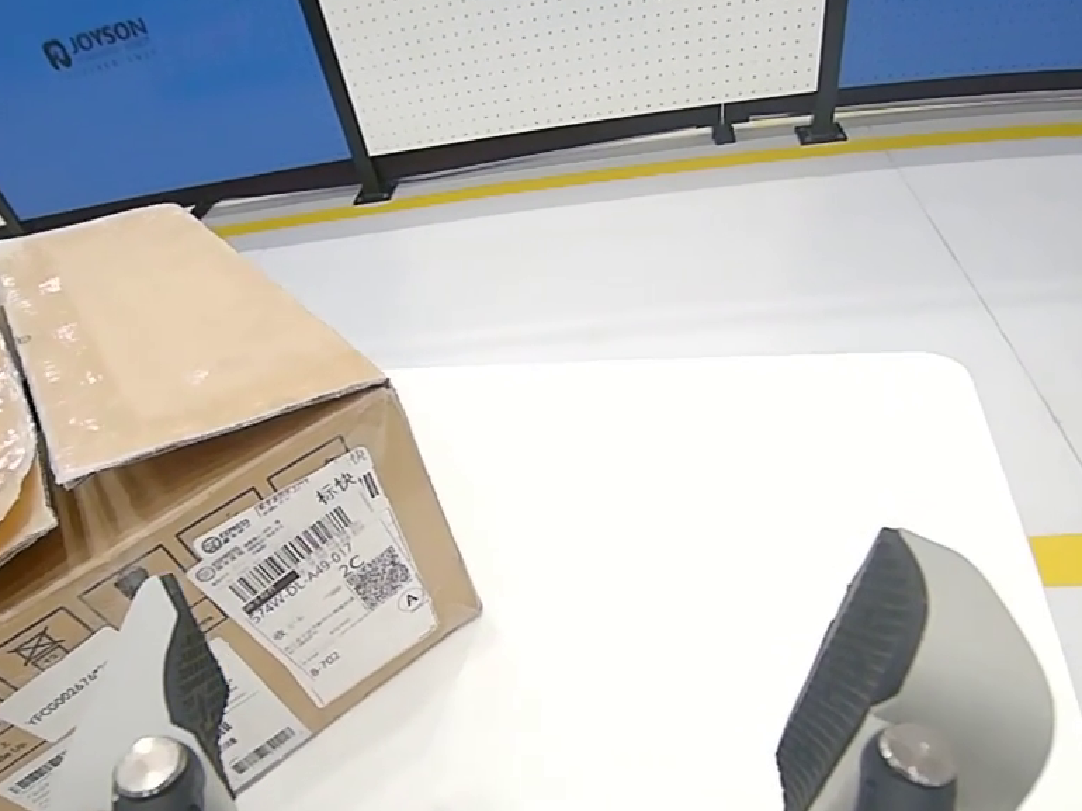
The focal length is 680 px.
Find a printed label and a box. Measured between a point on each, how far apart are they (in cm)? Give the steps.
Printed label: at (314, 571), depth ≈ 29.3 cm
Box: at (163, 412), depth ≈ 25.6 cm
Offset across the image ≈ 7.8 cm
Depth offset = 29.3 - 25.6 = 3.7 cm
Straight-line distance = √(offset across the image² + depth offset²) = √(7.8² + 3.7²) = 8.6 cm
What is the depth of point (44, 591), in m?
0.230
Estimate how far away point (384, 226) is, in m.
2.115
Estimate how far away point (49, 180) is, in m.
2.412
